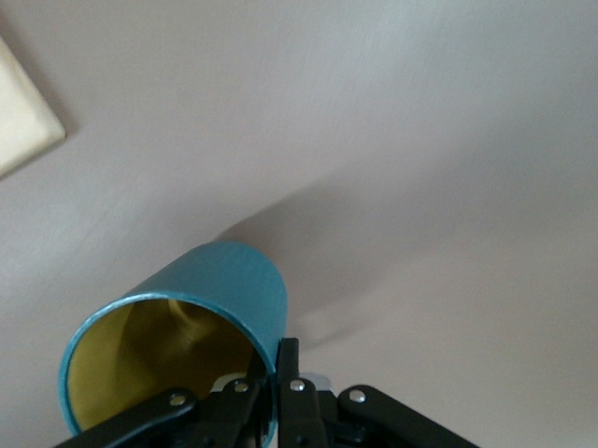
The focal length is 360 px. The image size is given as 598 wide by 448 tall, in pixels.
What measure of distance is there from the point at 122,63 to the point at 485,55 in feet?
0.694

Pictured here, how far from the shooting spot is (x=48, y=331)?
239 mm

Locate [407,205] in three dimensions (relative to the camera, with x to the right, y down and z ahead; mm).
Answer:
(68, -13, 231)

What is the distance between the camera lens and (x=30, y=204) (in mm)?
219

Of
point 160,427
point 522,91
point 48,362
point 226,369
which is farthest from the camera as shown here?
point 48,362

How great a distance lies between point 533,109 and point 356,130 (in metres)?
0.110

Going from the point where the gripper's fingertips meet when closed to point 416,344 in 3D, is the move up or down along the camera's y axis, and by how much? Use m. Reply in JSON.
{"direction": "down", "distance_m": 0.025}

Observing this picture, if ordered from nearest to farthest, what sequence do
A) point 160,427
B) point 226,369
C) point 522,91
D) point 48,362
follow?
point 160,427, point 226,369, point 522,91, point 48,362

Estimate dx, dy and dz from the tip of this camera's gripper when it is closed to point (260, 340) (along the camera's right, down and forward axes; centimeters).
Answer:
(-0.4, -1.9, -3.6)

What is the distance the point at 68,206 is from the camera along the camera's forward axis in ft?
0.726

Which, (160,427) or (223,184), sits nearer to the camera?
(160,427)

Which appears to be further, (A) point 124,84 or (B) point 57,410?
(B) point 57,410

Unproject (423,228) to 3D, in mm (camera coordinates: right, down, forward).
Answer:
(80, 2, 235)

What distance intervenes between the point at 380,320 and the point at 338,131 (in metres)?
0.130

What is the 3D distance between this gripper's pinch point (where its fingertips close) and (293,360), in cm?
2.8

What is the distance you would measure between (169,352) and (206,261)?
0.216 ft

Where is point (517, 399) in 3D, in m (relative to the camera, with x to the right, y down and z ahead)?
(0.162, 0.130, 0.268)

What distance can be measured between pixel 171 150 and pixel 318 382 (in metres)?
0.172

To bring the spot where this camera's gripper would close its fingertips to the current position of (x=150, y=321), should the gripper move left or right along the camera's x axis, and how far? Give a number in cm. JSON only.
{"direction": "left", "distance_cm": 6.9}

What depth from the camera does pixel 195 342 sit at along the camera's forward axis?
0.210m

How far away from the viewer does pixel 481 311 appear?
250 millimetres

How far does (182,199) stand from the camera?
0.224 meters

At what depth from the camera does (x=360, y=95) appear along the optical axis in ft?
0.705

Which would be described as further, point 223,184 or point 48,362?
point 48,362

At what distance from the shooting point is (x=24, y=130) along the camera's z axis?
0.191m

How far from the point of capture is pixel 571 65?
216mm

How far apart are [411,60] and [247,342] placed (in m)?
0.192
